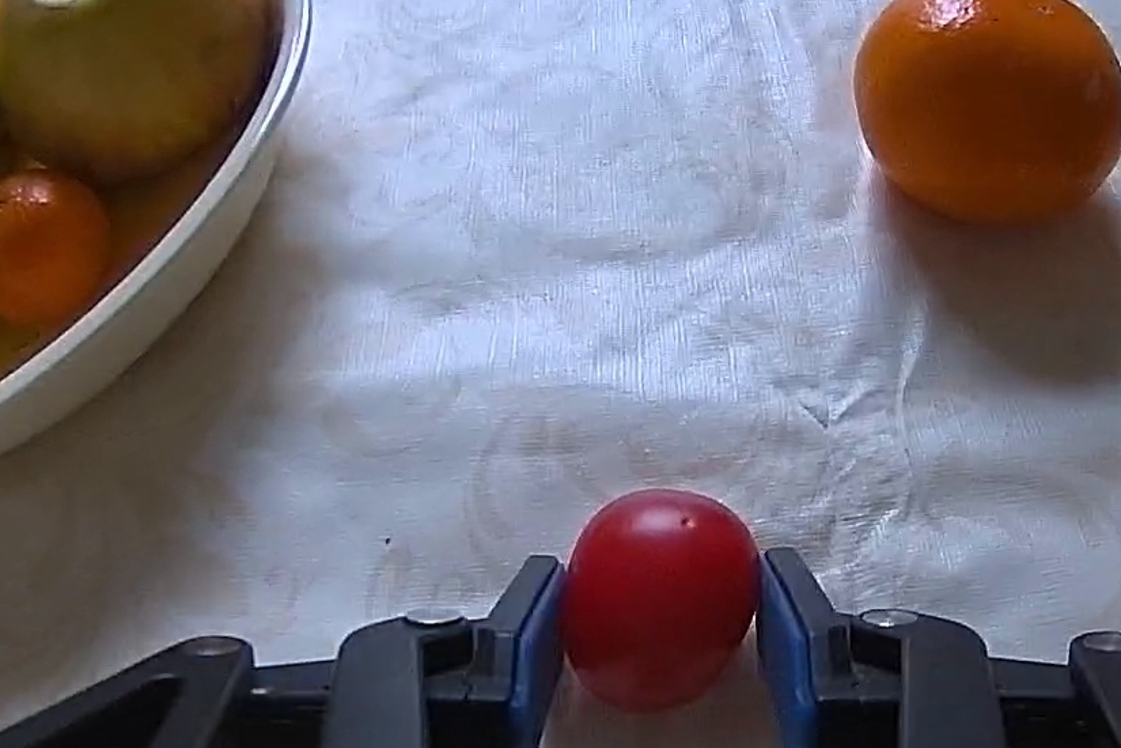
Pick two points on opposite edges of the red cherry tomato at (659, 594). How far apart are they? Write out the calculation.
Actual size ≈ 3.2 cm
Opposite edges: (641, 709), (676, 491)
Size in the image = √((676 − 641)² + (709 − 491)²) = 221 px
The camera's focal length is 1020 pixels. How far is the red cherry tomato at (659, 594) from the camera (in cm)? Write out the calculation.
Distance = focal length × actual size ÷ size in the image = 1020 × 3.2 ÷ 221 = 14.8 cm
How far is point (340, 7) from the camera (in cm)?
26.8
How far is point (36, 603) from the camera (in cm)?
16.9
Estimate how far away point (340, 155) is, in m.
0.232
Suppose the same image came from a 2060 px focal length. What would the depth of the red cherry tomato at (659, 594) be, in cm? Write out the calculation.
Distance = focal length × actual size ÷ size in the image = 2060 × 3.2 ÷ 221 = 29.8 cm
